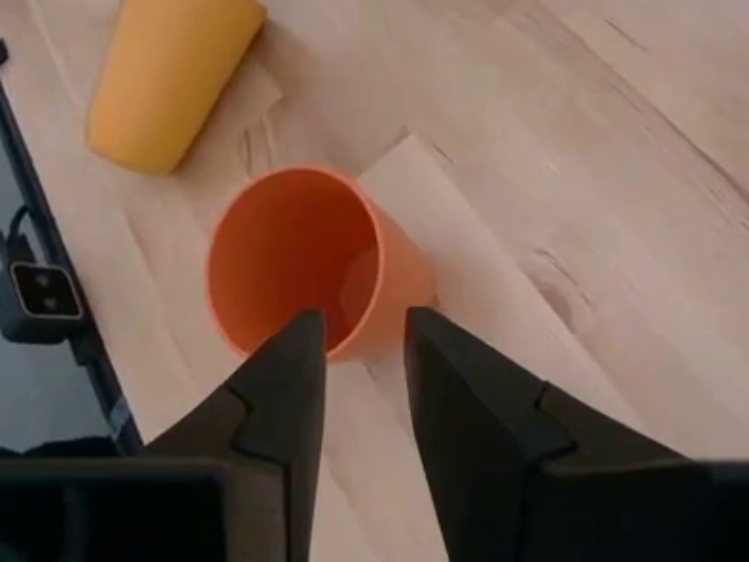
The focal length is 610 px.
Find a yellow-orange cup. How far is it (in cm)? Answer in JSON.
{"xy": [191, 19], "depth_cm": 34.5}
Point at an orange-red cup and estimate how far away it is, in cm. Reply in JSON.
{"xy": [313, 250], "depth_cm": 29.6}
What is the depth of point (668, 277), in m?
0.263
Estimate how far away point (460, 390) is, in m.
0.079
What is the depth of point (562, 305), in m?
0.281
